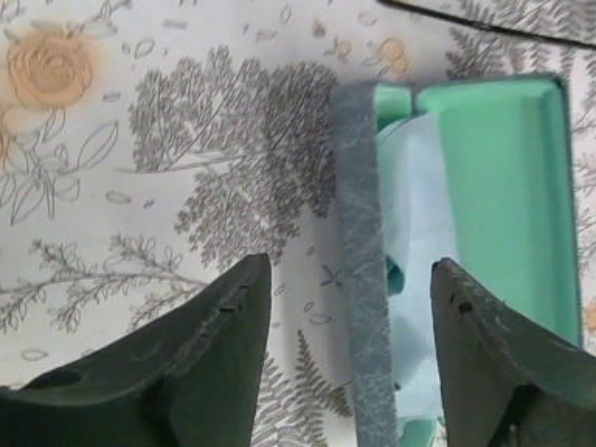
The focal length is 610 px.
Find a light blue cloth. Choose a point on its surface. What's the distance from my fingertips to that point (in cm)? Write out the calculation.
Where the fingertips would meet: pixel (348, 270), depth ~ 14.9 cm
Light blue cloth: pixel (418, 216), depth ~ 26.0 cm
Forward = object depth - fingertip depth = 26.0 - 14.9 = 11.1 cm
Right of the fingertips ~ 2.9 cm
Down from the fingertips ~ -0.9 cm
Distance = sqrt(forward**2 + right**2 + down**2) = sqrt(11.1**2 + 2.9**2 + (-0.9)**2) = 11.5 cm
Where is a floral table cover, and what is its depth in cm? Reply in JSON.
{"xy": [121, 11], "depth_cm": 22.3}
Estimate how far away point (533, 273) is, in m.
0.277
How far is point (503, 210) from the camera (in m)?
0.276
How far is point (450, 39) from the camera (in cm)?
29.1
